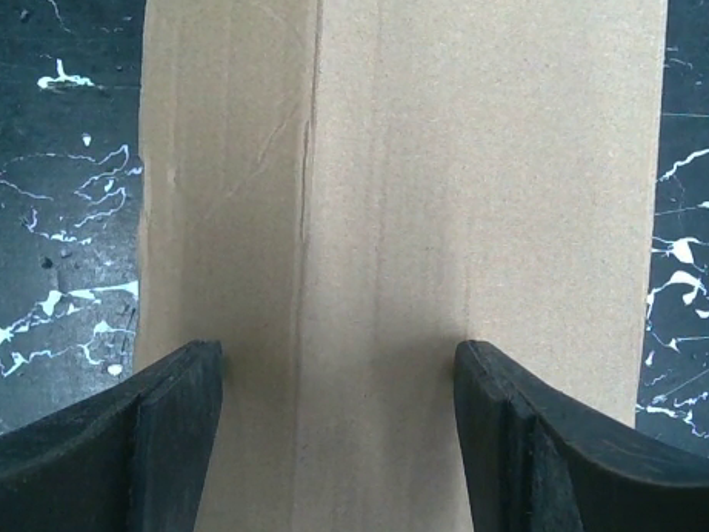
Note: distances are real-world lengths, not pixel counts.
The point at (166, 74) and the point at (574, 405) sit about 5.0 inches from each other.
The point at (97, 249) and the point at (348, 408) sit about 3.9 inches from each other.
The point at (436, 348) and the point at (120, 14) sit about 5.6 inches from each other.
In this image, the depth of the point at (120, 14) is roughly 7.5 inches.
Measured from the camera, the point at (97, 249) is 7.5 inches away.
